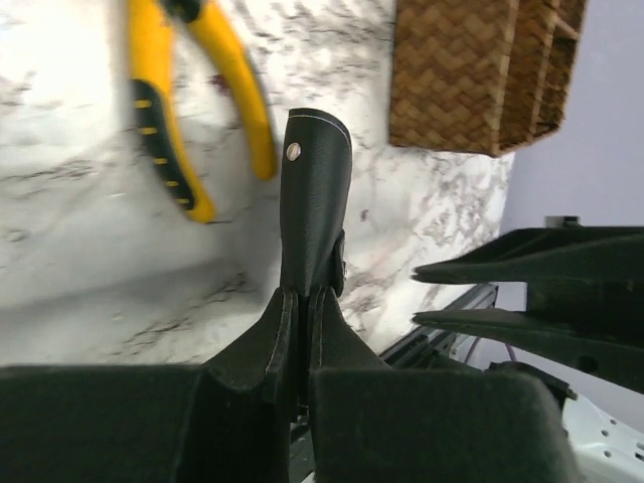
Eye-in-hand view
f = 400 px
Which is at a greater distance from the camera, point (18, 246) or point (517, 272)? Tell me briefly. Point (517, 272) is the farther one.
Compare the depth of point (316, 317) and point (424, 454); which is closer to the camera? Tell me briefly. Point (424, 454), it seems.
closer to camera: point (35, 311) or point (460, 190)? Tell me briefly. Point (35, 311), I think.
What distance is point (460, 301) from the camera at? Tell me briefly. Somewhere near 56.8 centimetres.
